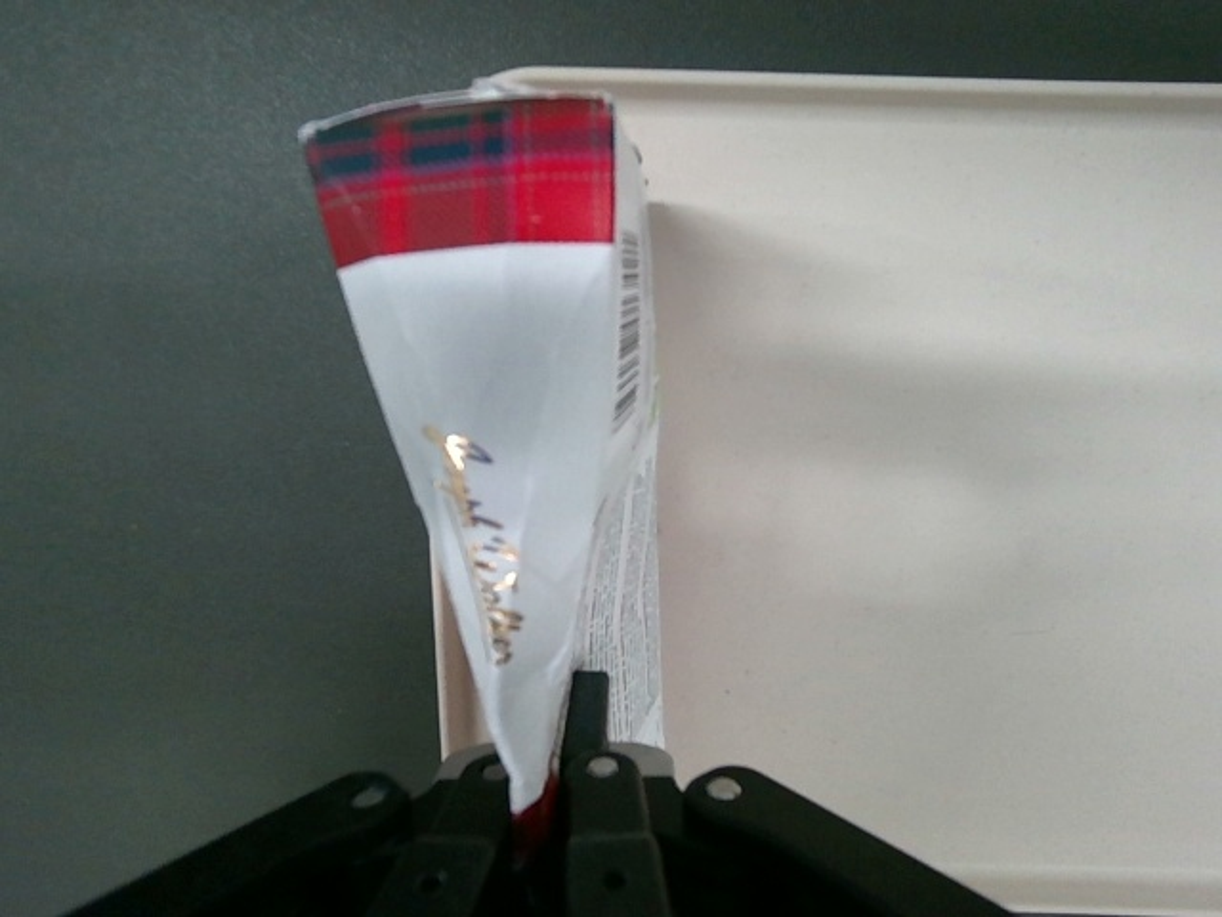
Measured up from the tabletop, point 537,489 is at 11.8 cm.
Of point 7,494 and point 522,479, point 522,479 is higher.
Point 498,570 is 12.2 cm above the tabletop.
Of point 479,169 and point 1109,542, point 479,169 is higher.
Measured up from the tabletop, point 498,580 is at 12.2 cm.
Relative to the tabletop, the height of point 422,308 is 11.7 cm.
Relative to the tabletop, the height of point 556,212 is 11.5 cm.
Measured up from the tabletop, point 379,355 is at 11.6 cm.
